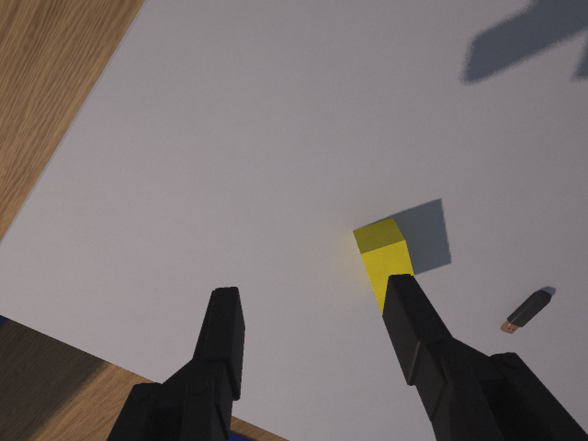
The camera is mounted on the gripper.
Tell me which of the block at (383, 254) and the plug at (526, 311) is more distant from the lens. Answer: The plug.
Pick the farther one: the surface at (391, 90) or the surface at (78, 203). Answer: The surface at (78, 203).
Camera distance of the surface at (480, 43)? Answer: 7.6 in.
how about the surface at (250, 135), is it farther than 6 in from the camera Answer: Yes.
